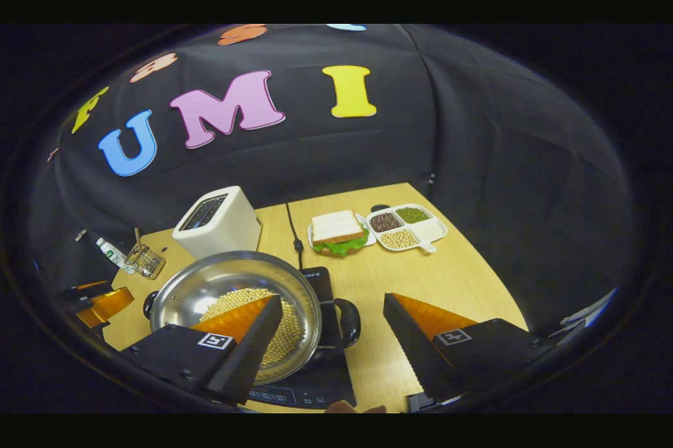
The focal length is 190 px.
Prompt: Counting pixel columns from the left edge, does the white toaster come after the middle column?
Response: No.

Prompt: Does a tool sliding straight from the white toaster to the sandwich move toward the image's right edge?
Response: Yes.

